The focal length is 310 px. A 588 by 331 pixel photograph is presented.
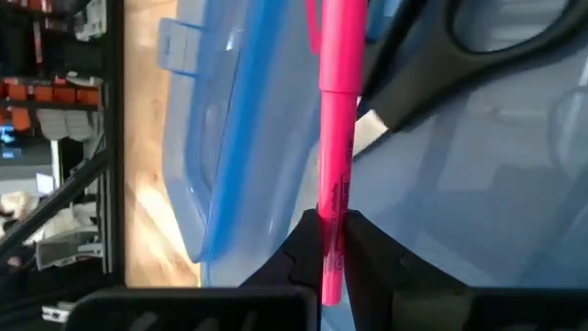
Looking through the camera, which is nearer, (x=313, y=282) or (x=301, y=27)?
(x=313, y=282)

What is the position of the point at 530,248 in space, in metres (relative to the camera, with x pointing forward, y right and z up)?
(0.085, 0.066, -0.023)

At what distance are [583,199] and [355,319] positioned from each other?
0.065 m

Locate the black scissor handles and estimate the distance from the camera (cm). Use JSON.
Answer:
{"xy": [473, 42], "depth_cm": 8.9}

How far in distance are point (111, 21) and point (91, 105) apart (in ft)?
6.002

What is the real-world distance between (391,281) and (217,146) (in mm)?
187

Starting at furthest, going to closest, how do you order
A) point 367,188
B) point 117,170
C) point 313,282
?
point 117,170 > point 367,188 > point 313,282

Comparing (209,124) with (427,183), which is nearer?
(427,183)

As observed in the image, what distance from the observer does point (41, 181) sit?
3.285m

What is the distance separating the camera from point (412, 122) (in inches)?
4.22

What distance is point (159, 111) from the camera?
33.0 centimetres

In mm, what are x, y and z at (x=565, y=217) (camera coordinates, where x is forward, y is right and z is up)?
(78, 70, -13)

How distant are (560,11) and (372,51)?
50 mm

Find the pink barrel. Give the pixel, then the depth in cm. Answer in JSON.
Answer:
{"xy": [335, 138], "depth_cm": 8.4}

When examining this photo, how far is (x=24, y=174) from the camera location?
3.360 metres

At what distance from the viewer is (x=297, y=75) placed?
0.484ft

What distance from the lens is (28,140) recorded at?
3.359 m

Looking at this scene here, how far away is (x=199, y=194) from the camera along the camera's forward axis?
0.824 feet

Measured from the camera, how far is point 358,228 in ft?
0.281
